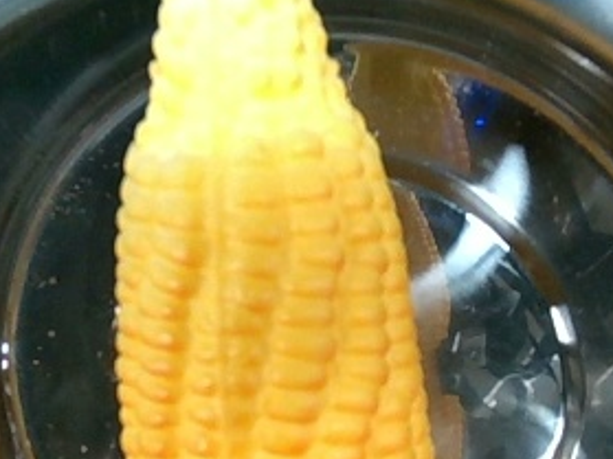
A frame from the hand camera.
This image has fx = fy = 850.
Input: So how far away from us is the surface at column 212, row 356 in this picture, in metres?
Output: 0.116 m
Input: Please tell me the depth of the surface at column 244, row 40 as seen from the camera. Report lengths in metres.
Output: 0.119 m
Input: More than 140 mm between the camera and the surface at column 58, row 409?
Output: Yes
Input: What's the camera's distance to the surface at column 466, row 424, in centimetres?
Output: 22.0 cm
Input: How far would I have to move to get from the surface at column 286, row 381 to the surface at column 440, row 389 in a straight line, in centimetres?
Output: 11.4 cm
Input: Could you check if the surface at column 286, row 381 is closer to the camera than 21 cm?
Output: Yes
